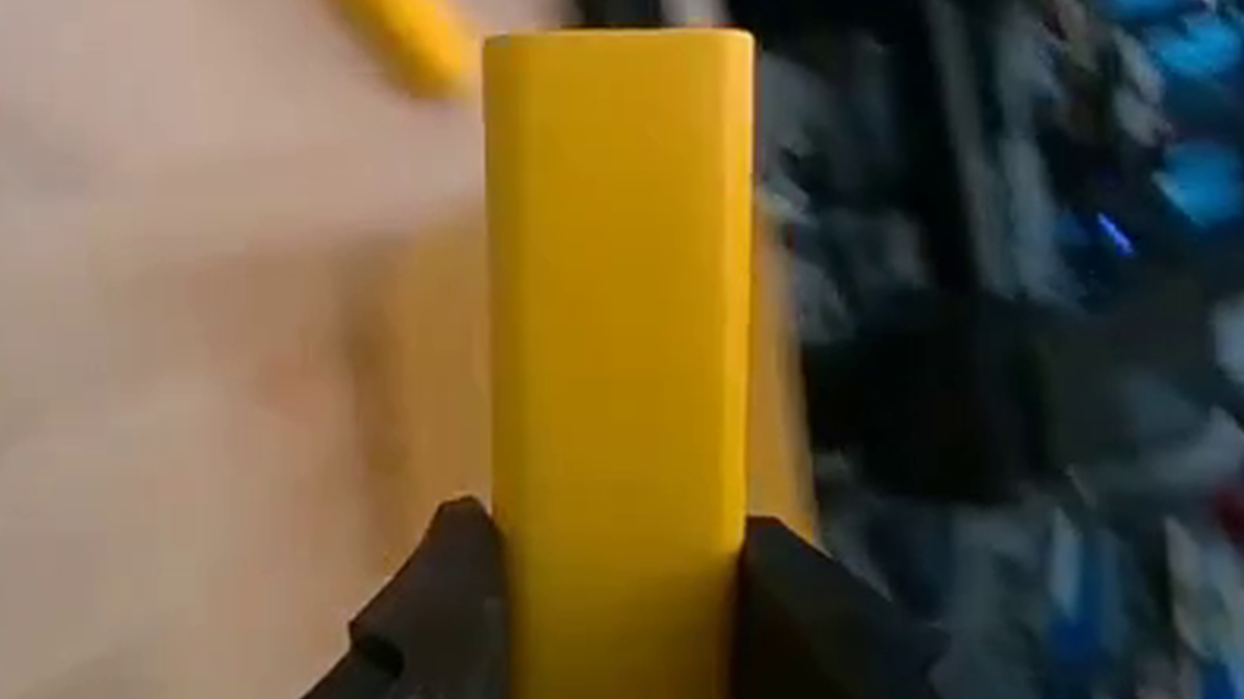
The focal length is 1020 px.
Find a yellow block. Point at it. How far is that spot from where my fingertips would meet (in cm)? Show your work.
Where the fingertips would meet: at (613, 575), depth ≈ 11.0 cm
Yellow block: at (625, 360), depth ≈ 8.9 cm
Ahead = object depth - fingertip depth = 8.9 - 11.0 = -2.1 cm
Right of the fingertips ≈ -0.1 cm
Down from the fingertips ≈ -2.2 cm
Total distance = √(ahead² + right² + down²) = √((-2.1)² + (-0.1)² + (-2.2)²) = 3.0 cm
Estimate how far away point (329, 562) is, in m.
0.275
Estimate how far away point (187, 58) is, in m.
0.248
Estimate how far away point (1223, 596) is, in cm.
369.4
